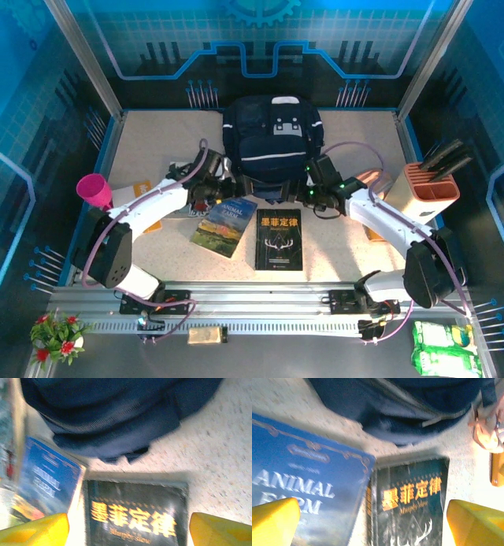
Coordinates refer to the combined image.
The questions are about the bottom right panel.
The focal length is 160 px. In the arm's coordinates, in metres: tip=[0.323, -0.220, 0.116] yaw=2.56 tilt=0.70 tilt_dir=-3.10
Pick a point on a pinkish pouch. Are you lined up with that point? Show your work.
Pinkish pouch: at (486, 432)
Spot straight below the gripper: (324, 475)
Error right in the picture ≈ 0.328 m
Error up in the picture ≈ 0.046 m
Picture right, in the arm's axes = (cos(yaw), sin(yaw)) = (cos(2.56), sin(2.56)) = (-0.836, 0.549)
Picture up, in the arm's axes = (-sin(yaw), cos(yaw)) = (-0.549, -0.836)
Move = error right × picture right + error up × picture up = 0.328 × (-0.836, 0.549) + 0.046 × (-0.549, -0.836) = (-0.299, 0.142) m
Target = tip + move = (0.323, -0.220) + (-0.299, 0.142) = (0.024, -0.078) m
Distance to move = √((-0.299)² + 0.142²) = 0.331 m
Lined up (within 0.02 m)? 0.331 ≥ 0.02, so no
